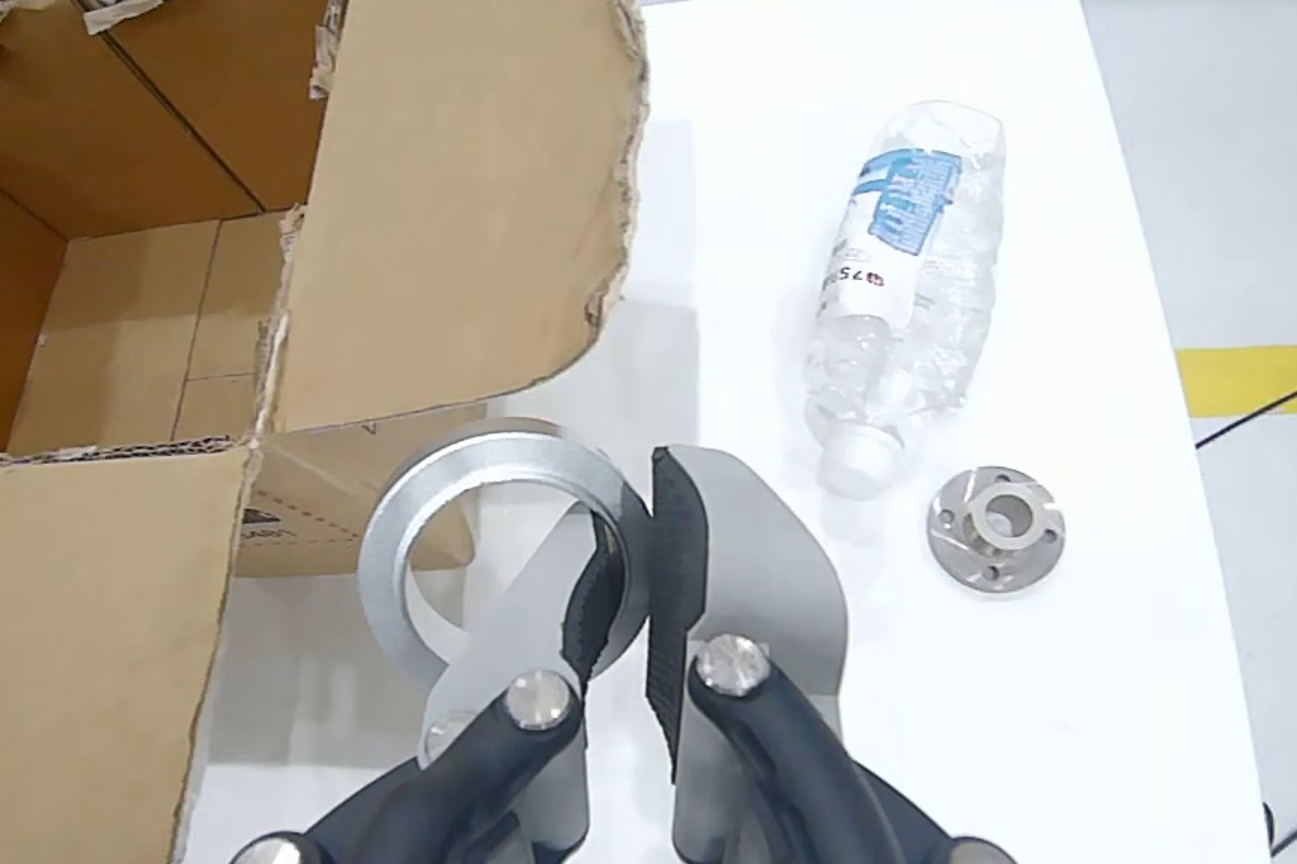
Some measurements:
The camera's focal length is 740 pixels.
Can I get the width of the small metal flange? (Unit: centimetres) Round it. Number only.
6
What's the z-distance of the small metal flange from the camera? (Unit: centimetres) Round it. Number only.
31
